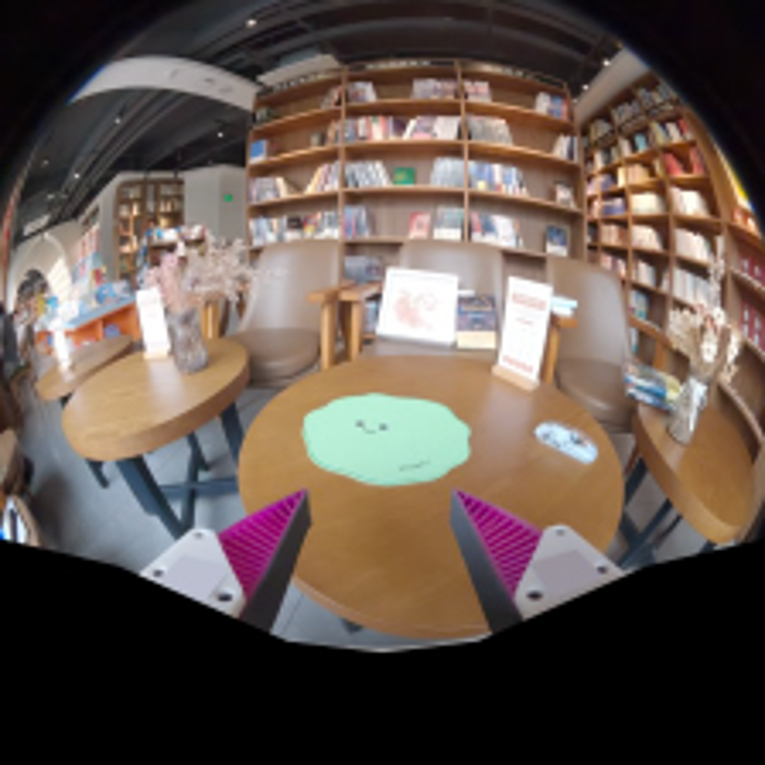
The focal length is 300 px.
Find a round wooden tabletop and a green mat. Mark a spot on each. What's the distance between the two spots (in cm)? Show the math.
Round wooden tabletop: at (394, 513), depth ≈ 30.4 cm
Green mat: at (384, 435), depth ≈ 43.6 cm
Gap across the image ≈ 6.6 cm
Depth gap = 43.6 − 30.4 = 13.2 cm
Distance = √(gap across the image² + depth gap²) = √(6.6² + 13.2²) = 14.8 cm
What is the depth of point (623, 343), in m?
0.998
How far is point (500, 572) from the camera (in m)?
0.079
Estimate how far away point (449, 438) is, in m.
0.428
